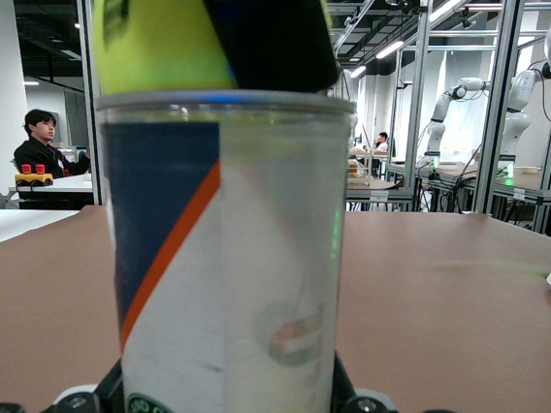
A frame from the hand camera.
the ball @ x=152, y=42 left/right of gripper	Left
